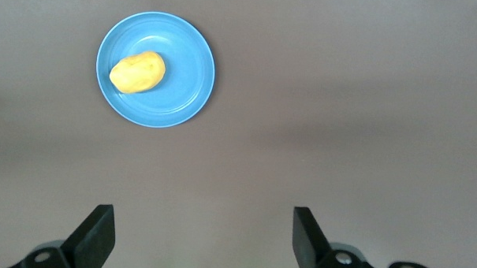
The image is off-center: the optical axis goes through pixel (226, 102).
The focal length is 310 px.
Input: camera frame (x right, y down, z forward): where is the yellow potato relative to the fingertip point, in millimeters?
Output: (-130, -106, 322)
